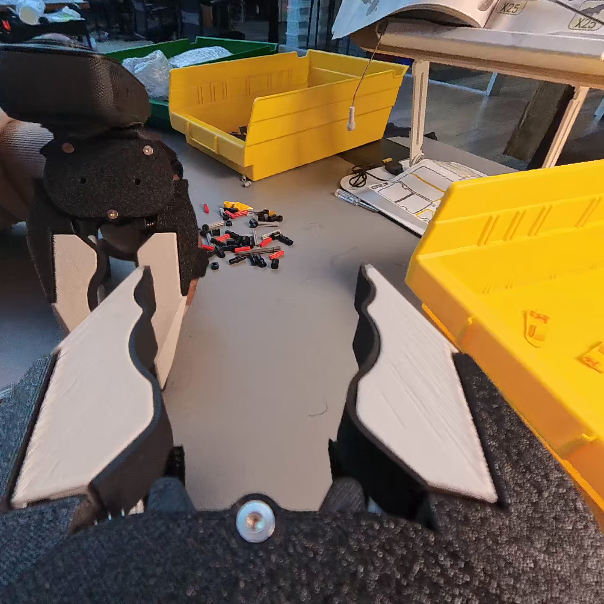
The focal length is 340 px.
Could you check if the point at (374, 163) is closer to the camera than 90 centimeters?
Yep.
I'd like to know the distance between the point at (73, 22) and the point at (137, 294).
~281.0 centimeters.
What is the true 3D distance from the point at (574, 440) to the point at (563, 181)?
~18.4 centimeters.
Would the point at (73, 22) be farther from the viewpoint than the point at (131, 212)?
Yep.
